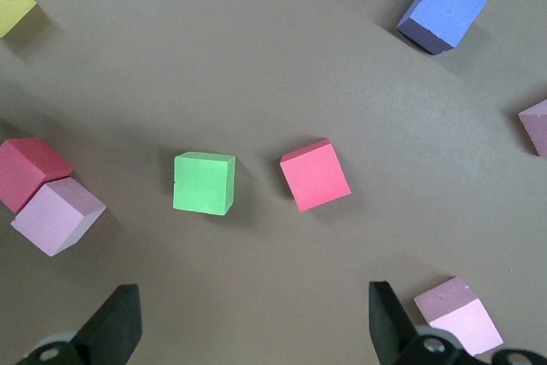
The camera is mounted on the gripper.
The pink block at (313, 171) stays put; if you carried the pale pink cube at (451, 309) there, would you move it right or left across the image?

Left

Relative to the pink block at (313, 171), where is the green block at (203, 176) along the camera's left/right, up/down and forward/back axes?

Left: 11.9 cm, down: 0.6 cm, forward: 0.4 cm

To place the pale pink cube at (451, 309) at the pink block at (313, 171), would a person move it down or up in the picture?

Up

